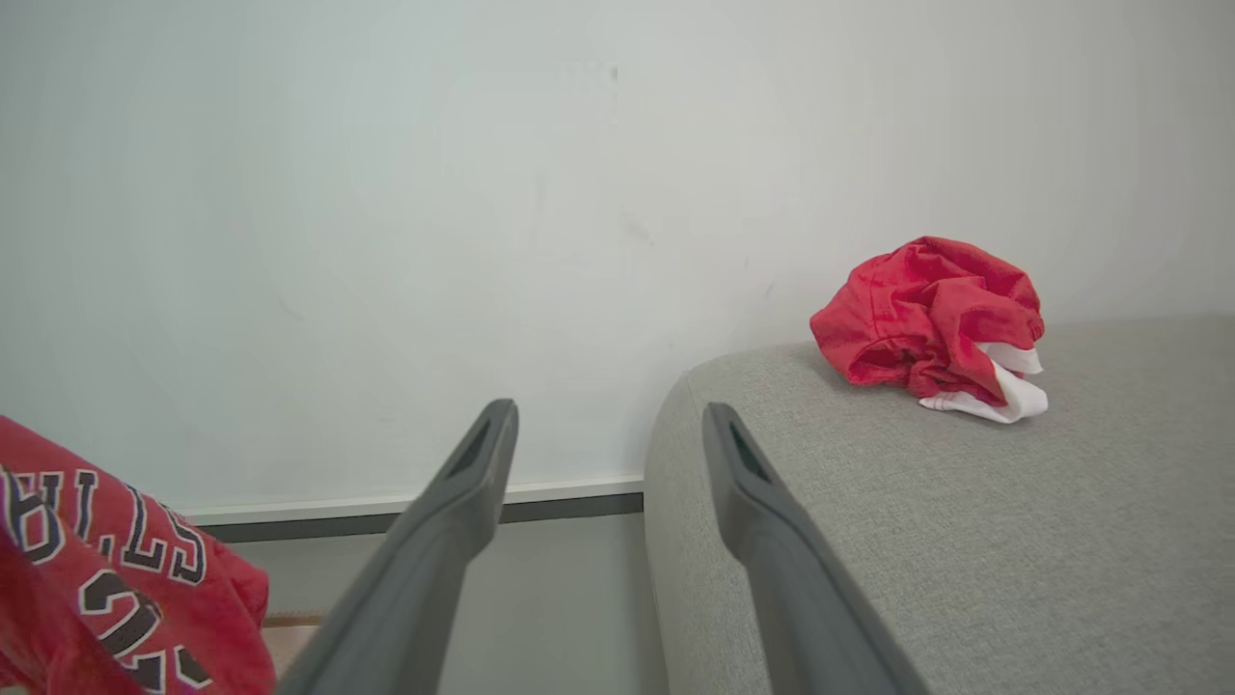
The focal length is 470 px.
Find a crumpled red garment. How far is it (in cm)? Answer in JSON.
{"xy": [926, 319], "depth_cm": 32.9}
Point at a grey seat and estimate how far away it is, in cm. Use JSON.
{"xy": [1013, 522], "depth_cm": 24.2}
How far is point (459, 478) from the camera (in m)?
0.084
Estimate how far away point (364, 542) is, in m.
0.707
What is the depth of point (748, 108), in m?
0.490
